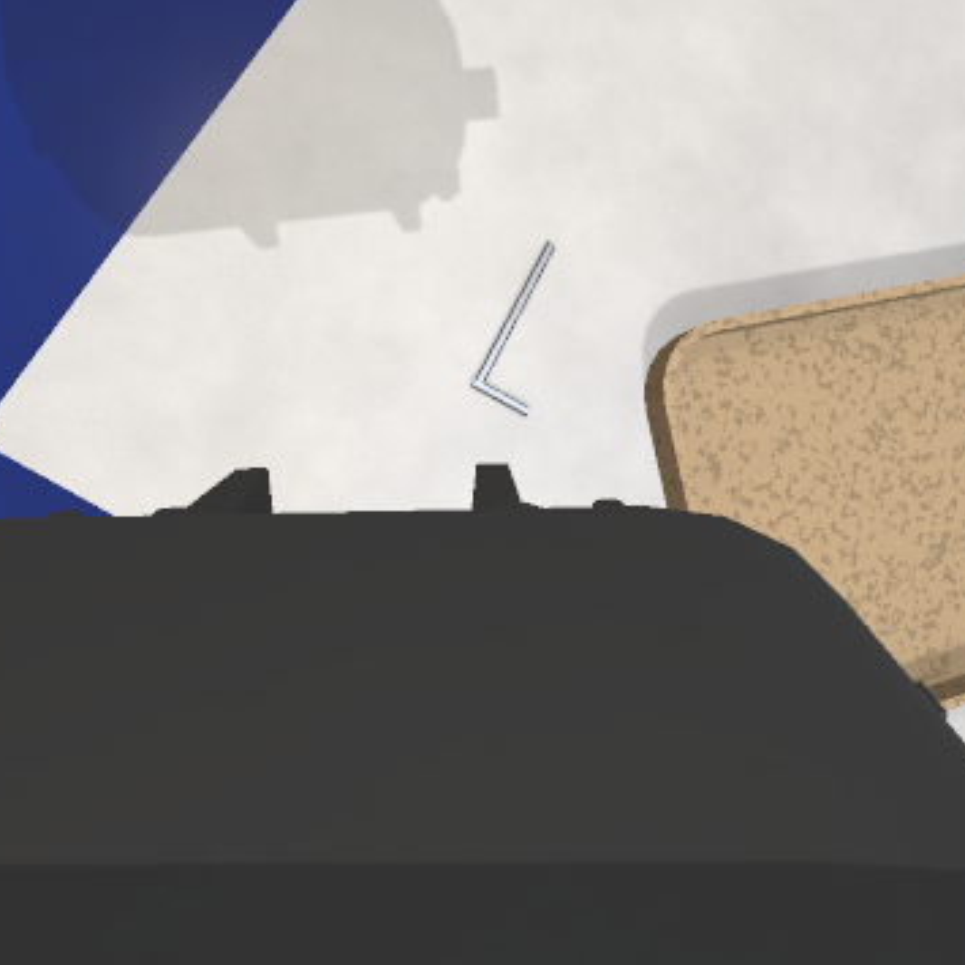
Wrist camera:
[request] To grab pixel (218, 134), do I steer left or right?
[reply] left
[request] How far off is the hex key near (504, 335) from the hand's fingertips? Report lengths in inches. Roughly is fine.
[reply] approximately 5in
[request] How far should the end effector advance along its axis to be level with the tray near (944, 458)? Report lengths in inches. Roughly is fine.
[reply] approximately 5in
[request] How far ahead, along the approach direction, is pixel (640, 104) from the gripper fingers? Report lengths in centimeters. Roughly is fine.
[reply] approximately 16cm
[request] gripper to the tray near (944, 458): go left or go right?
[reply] right
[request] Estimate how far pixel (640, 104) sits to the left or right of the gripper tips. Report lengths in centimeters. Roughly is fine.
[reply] 7cm to the right
